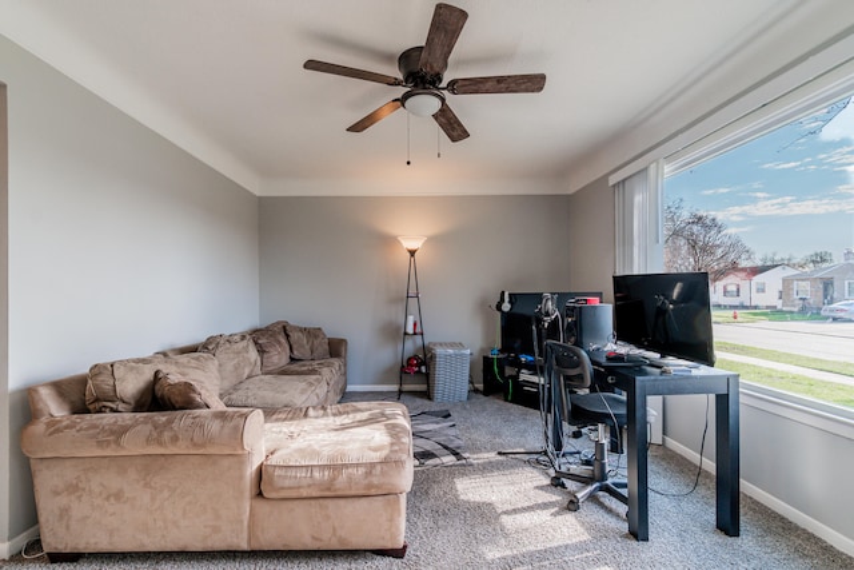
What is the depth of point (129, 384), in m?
1.817
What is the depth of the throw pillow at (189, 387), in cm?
182.9
